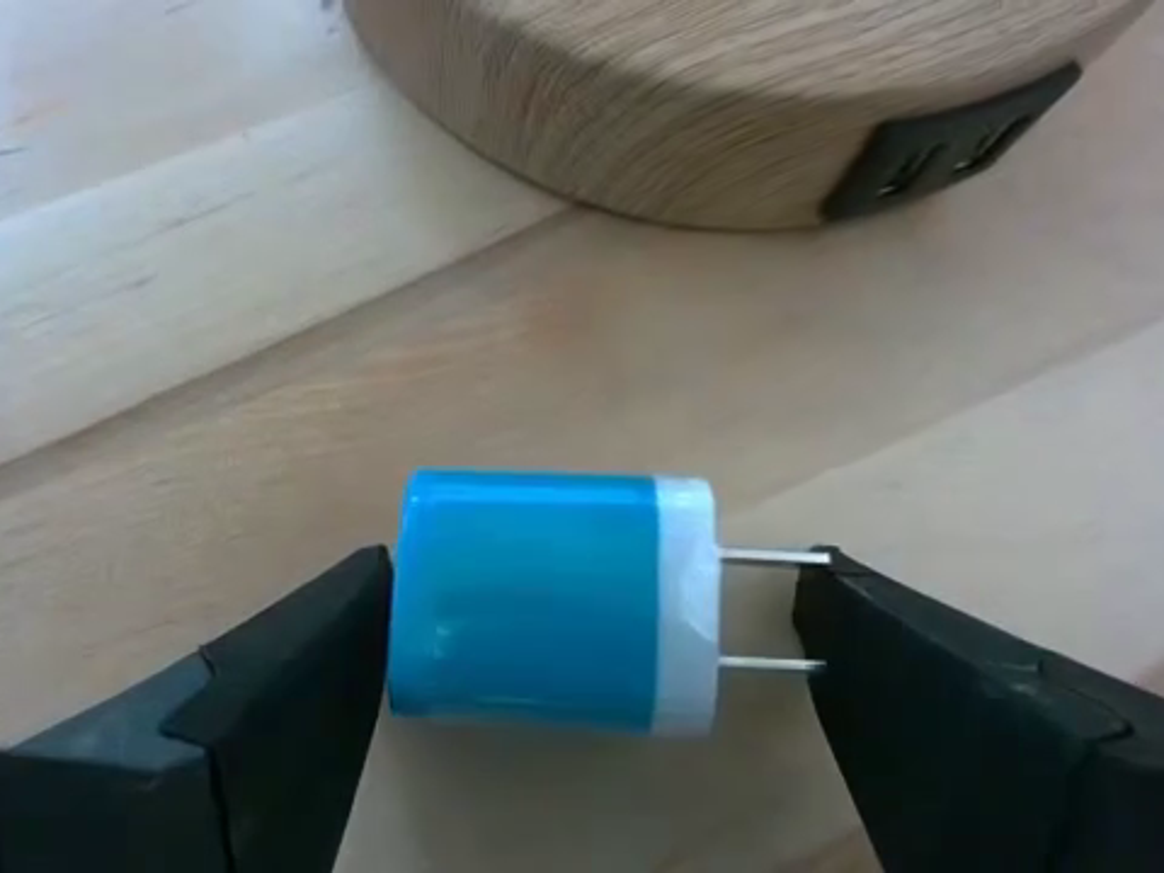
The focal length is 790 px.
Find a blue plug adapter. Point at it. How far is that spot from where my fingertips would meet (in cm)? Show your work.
Where the fingertips would meet: pixel (594, 581), depth: about 11.0 cm
Blue plug adapter: pixel (551, 602), depth: about 8.0 cm
Forward = object depth - fingertip depth = 8.0 - 11.0 = -3.0 cm
Right of the fingertips: about -0.7 cm
Down from the fingertips: about -0.3 cm
Distance = sqrt(forward^2 + right^2 + down^2) = sqrt((-3.0)^2 + (-0.7)^2 + (-0.3)^2) = 3.1 cm
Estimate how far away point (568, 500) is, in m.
0.09
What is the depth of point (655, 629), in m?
0.08
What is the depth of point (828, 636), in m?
0.09
